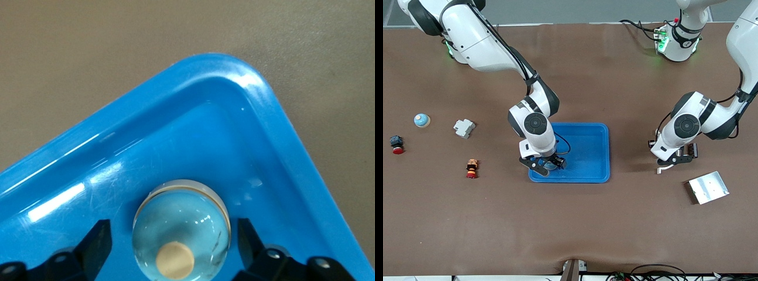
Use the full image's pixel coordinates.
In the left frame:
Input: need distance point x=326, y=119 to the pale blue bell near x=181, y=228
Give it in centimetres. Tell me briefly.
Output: Roughly 11.6 cm in a straight line.
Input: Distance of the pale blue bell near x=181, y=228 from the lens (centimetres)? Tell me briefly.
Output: Around 12.2 cm.
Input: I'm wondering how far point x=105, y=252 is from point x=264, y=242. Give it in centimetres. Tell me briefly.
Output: Looks like 10.5 cm.
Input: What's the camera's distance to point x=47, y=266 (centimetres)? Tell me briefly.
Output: About 10.0 cm from the camera.
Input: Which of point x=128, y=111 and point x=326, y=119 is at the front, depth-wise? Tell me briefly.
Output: That's point x=128, y=111.
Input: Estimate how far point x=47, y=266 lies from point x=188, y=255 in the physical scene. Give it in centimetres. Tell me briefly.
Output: Somewhere around 6.5 cm.
